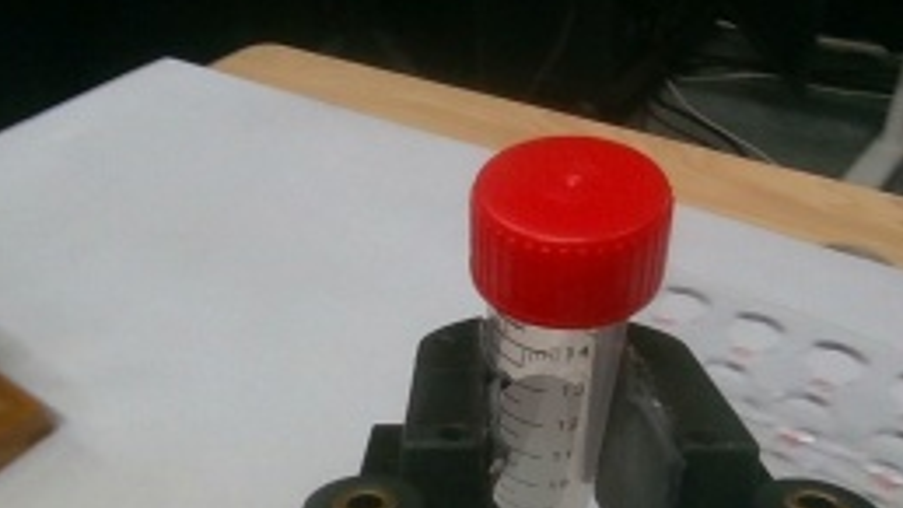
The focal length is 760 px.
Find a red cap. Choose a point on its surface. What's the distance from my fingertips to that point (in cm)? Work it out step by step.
Where the fingertips would meet: at (531, 390), depth ~ 11.2 cm
Red cap: at (572, 197), depth ~ 6.4 cm
Ahead = object depth - fingertip depth = 6.4 - 11.2 = -4.8 cm
Right of the fingertips ~ 0.0 cm
Down from the fingertips ~ -1.9 cm
Straight-line distance = sqrt(ahead**2 + right**2 + down**2) = sqrt((-4.8)**2 + 0.0**2 + (-1.9)**2) = 5.2 cm
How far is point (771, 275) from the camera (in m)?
0.356
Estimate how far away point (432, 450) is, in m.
0.071
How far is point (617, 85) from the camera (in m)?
1.728
